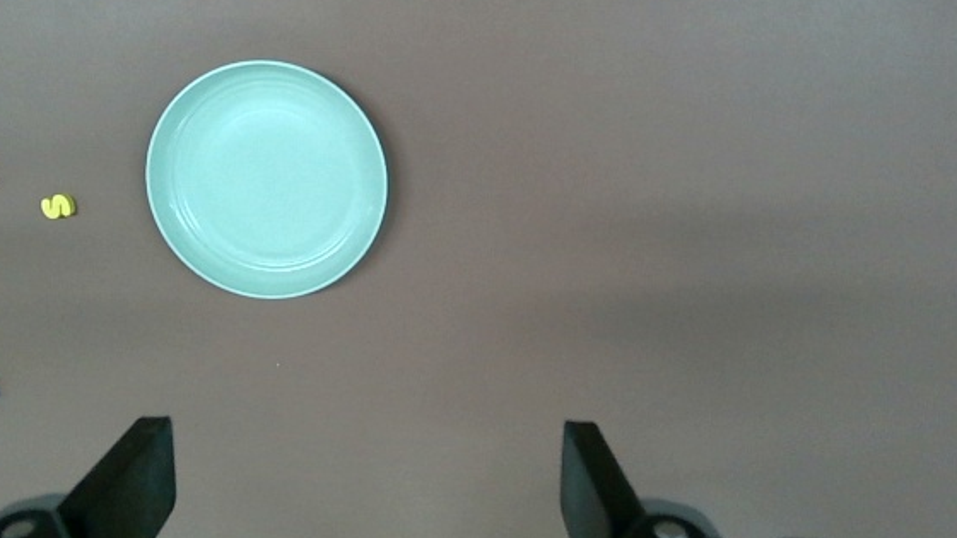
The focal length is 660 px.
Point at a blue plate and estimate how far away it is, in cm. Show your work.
Position in the image: (267, 168)
Endpoints: (147, 180), (387, 180)
Size in the image = 387 - 147 = 240 px
True size ≈ 19.8 cm
Distance from the camera = focal length × true size / size in the image = 660 × 19.8 / 240 = 54.5 cm
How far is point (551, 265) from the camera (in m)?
0.578
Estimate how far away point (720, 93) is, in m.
0.547
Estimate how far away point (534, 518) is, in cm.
62.6
